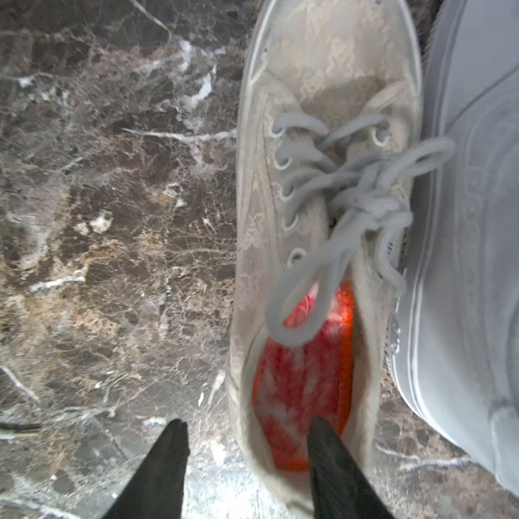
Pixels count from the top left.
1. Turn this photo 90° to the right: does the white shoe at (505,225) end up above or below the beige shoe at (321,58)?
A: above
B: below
B: below
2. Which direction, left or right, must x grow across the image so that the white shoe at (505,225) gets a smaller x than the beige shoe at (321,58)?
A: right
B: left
B: left
